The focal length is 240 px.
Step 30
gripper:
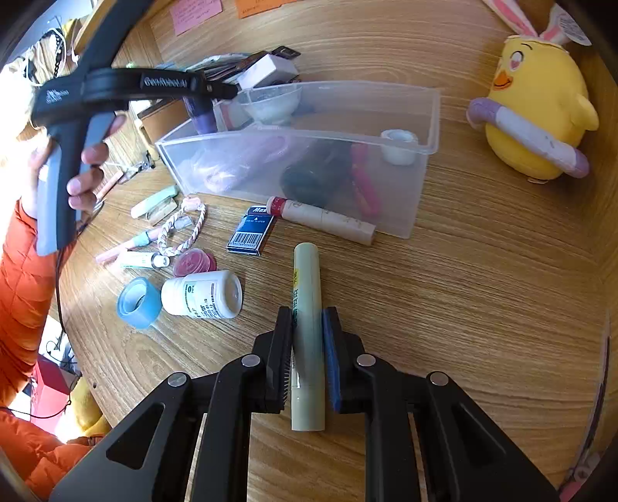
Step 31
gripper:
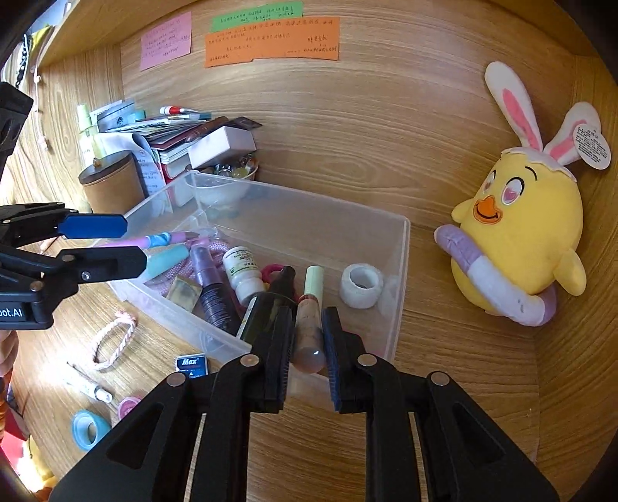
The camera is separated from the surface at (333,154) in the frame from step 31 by 30.2cm.
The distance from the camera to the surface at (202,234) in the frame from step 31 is 22.5cm.
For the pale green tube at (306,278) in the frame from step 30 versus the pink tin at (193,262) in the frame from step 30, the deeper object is the pink tin.
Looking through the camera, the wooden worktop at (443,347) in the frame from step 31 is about 18.2cm away.
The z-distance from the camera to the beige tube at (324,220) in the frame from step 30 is 16.2cm.
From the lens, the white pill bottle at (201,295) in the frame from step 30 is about 12.4cm away.
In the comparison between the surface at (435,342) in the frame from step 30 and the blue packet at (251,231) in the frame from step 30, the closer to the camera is the surface at (435,342) in the frame from step 30.
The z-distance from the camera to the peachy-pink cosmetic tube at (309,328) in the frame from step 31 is 11.1cm.
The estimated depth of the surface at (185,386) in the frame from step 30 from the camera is 6.1cm.
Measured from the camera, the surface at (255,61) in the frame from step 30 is 26.8cm away.
